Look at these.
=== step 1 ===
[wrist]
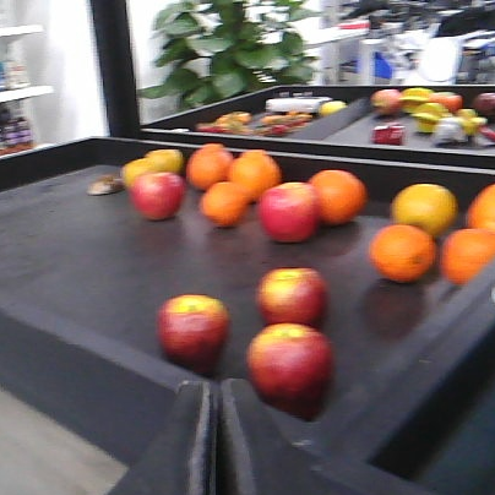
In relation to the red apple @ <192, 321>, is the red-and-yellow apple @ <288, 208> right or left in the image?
right
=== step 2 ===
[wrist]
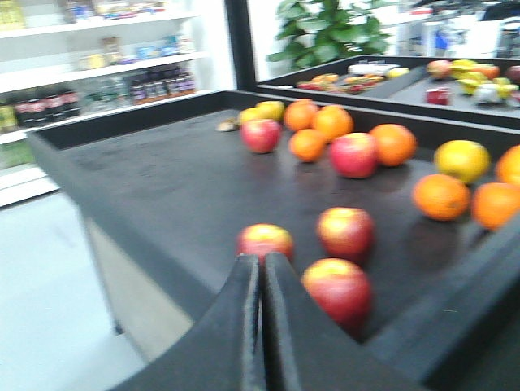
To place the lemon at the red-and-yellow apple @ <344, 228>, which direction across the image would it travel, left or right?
left
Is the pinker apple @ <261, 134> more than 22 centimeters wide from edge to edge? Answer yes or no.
No
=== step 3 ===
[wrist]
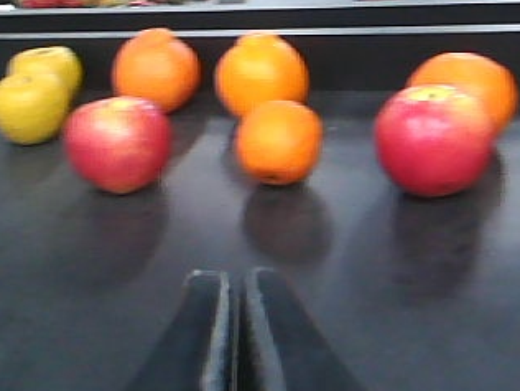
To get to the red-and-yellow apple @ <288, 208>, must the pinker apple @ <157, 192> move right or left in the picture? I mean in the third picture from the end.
right
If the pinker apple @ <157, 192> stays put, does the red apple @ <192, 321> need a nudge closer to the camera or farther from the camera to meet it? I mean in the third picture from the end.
farther
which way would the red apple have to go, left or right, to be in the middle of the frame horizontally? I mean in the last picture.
left
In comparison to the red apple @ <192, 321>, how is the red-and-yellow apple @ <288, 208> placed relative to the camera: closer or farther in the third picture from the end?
farther
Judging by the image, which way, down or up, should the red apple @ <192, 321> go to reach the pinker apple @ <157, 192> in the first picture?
up
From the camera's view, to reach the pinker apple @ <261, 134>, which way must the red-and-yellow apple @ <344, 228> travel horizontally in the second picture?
left
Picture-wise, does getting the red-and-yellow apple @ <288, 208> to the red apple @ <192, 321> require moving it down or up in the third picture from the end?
down
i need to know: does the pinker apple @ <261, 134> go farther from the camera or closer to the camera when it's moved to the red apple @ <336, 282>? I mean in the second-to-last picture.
closer
